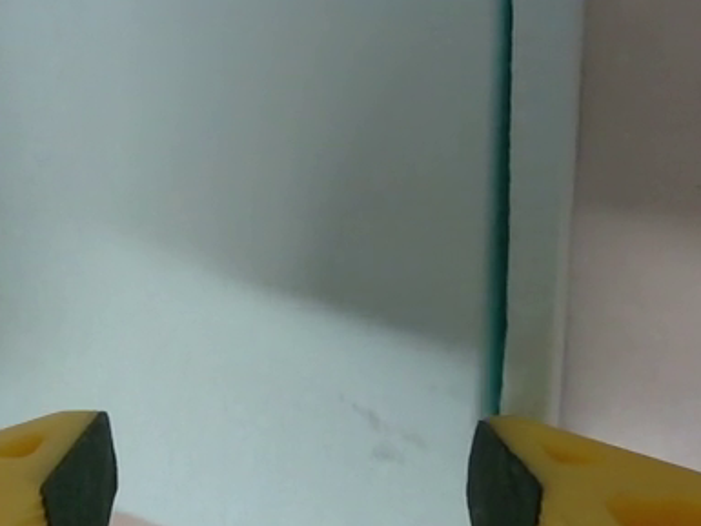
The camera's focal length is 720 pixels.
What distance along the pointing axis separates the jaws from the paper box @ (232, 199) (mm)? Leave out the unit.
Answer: 35
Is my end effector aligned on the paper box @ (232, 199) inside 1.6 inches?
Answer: yep
